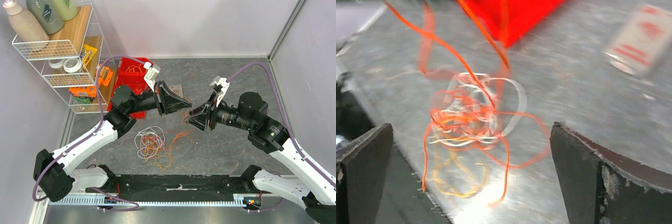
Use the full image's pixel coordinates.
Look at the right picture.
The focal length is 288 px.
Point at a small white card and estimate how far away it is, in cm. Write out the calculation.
Location: (645, 37)
Endpoints: (620, 70), (667, 10)
Apparent size = sqrt((667 - 620)^2 + (70 - 10)^2) = 76 px
Actual size: about 11.6 cm
Distance = focal length * actual size / apparent size = 288 * 11.6 / 76 = 44.0 cm
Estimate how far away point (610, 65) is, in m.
0.468
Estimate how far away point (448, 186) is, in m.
0.484
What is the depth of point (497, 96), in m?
0.520
